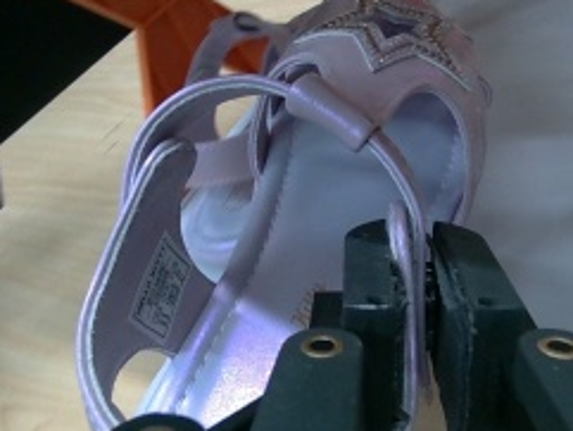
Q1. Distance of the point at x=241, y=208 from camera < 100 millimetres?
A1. no

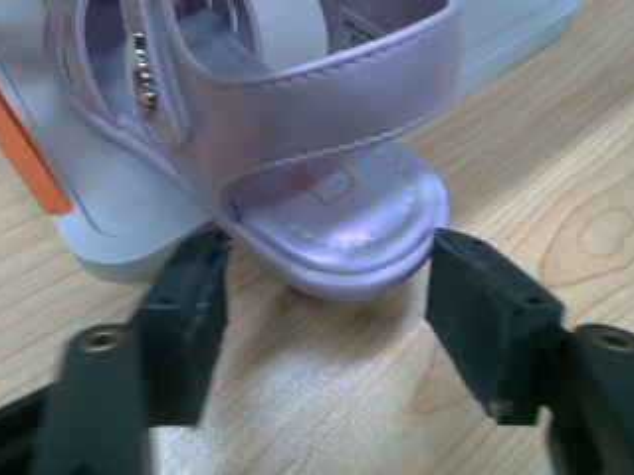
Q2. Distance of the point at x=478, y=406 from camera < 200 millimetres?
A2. yes

